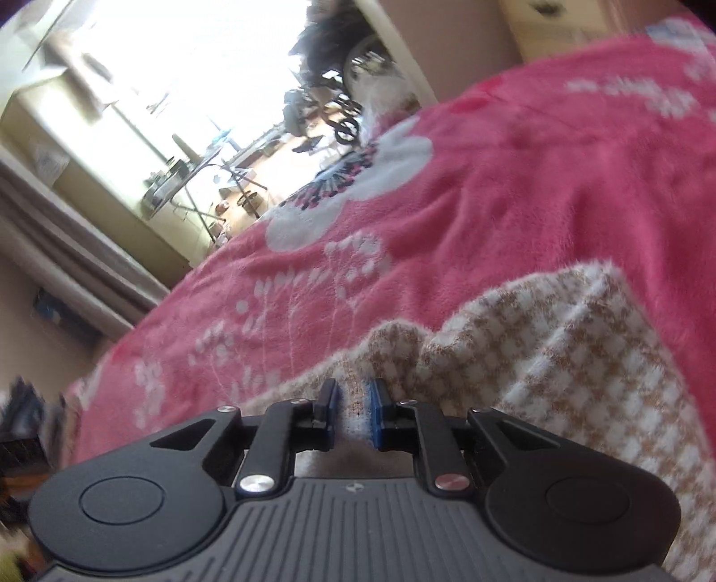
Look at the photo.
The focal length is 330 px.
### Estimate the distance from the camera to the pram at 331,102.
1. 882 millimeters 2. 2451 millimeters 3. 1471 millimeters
3

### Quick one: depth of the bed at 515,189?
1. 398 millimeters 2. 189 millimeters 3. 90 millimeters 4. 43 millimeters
2

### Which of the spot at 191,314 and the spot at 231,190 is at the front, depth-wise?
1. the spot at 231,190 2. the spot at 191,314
2

